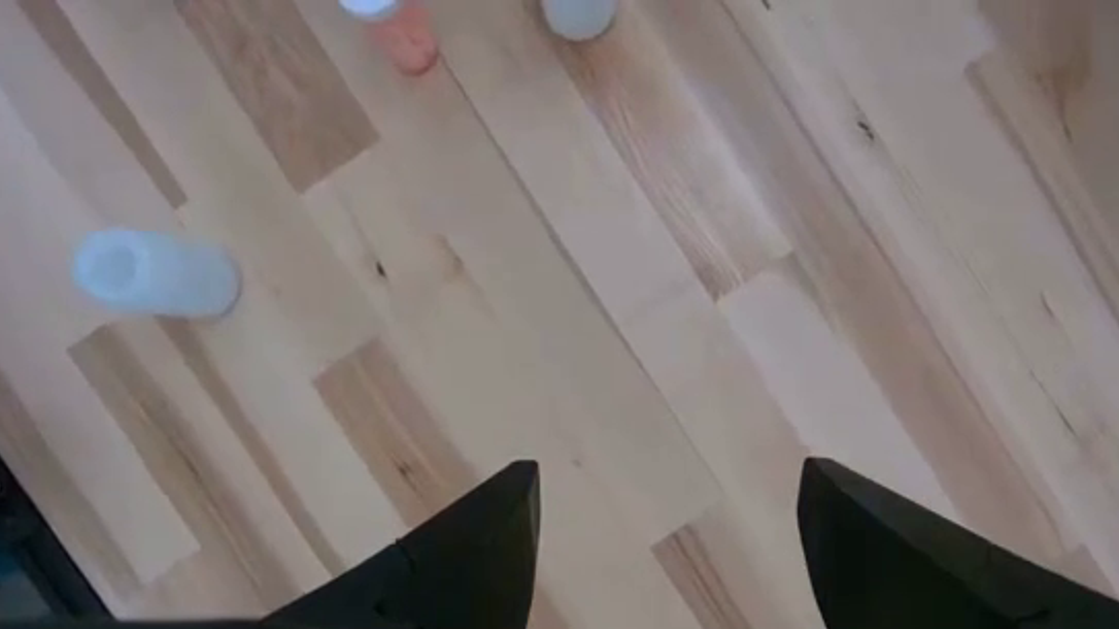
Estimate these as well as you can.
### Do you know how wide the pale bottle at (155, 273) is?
0.03 m

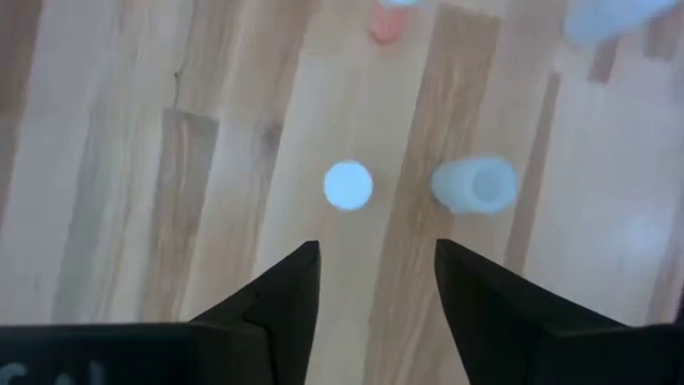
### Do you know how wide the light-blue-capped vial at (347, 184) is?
0.03 m

